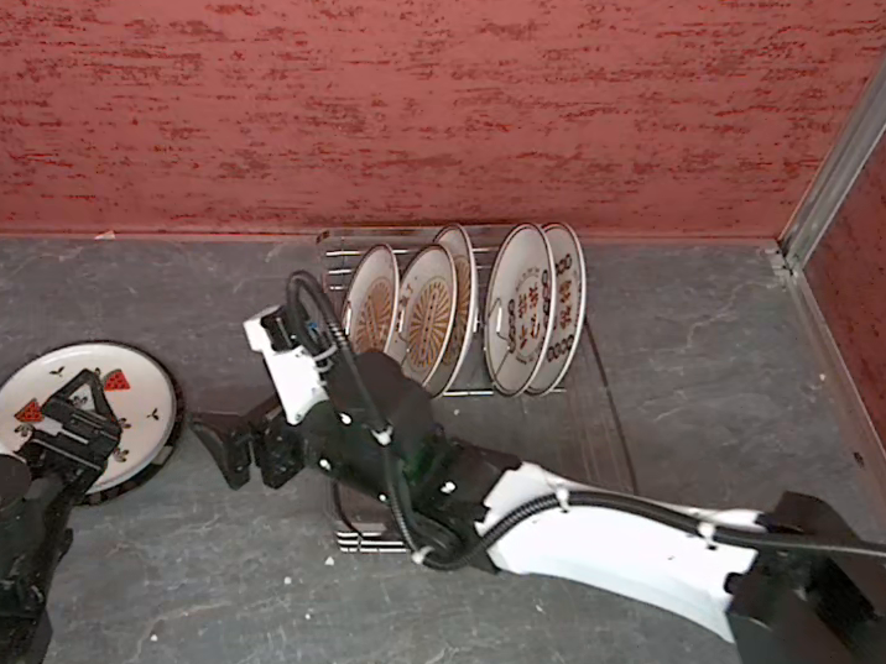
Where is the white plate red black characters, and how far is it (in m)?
(521, 312), 1.058 m
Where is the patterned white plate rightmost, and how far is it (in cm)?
(569, 281), 101.2 cm
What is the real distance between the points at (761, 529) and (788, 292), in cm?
84.5
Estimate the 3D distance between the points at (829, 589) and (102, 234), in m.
1.01
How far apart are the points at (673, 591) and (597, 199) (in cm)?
78.8
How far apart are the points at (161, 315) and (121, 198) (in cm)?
18.8
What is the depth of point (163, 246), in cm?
124.8
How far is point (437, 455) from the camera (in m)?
0.67
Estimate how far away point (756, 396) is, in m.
1.09
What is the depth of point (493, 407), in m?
1.05
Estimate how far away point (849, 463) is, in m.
1.05
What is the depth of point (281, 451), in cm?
73.4
